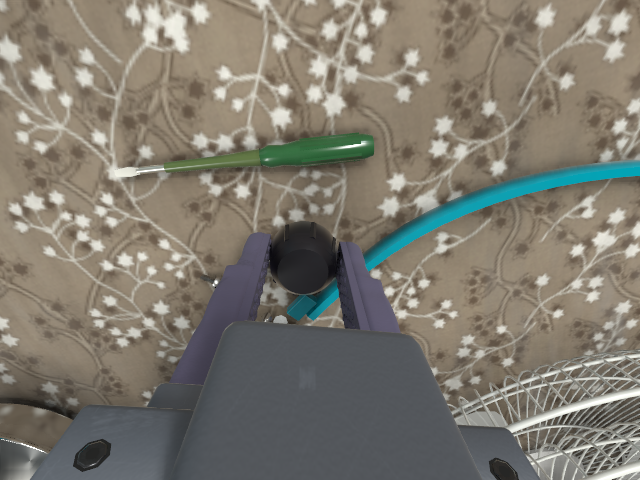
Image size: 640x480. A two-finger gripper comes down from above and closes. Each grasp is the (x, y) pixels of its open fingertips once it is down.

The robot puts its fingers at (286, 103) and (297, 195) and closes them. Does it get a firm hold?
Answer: Yes

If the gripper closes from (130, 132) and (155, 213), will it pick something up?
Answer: No

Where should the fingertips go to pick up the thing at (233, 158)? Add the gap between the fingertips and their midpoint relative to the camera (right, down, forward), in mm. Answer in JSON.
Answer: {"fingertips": [[240, 127], [248, 184]], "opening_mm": 31, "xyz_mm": [-42, -46, 174]}

